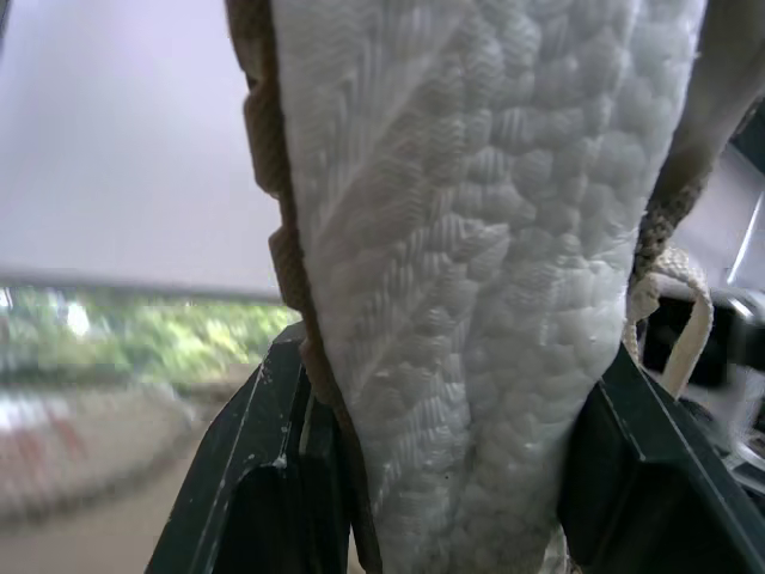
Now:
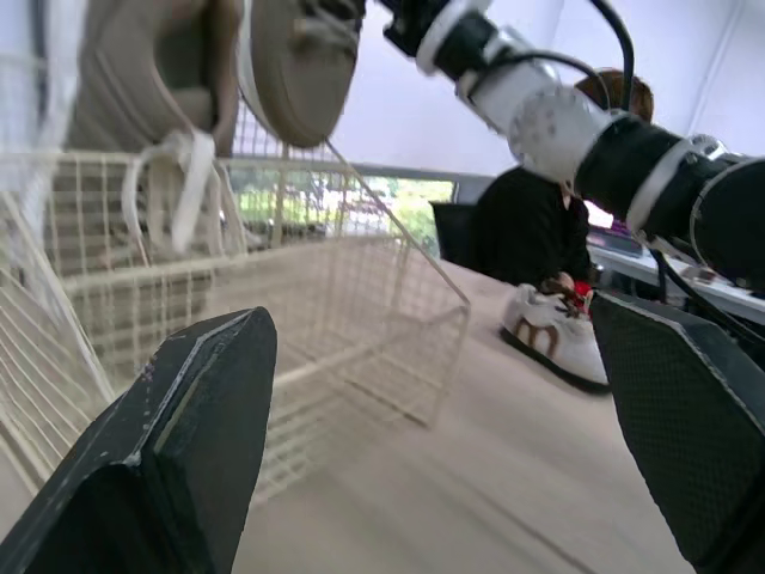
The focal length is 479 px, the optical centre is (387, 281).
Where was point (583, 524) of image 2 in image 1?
out of view
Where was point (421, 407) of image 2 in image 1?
out of view
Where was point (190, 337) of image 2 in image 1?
on the gripper
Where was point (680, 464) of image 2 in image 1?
on the gripper
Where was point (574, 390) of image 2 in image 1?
out of view
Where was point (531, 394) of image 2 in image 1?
out of view
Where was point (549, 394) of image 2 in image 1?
out of view
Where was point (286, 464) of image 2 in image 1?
out of view
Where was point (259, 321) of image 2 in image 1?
on the gripper
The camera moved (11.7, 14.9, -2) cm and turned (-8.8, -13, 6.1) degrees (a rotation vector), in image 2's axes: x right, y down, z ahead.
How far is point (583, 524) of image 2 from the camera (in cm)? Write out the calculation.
Same point in image 1: out of view, so can't triangulate
Depth ~ 30.1 cm
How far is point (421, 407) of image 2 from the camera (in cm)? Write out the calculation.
Same point in image 1: out of view, so can't triangulate
Depth ~ 39.1 cm
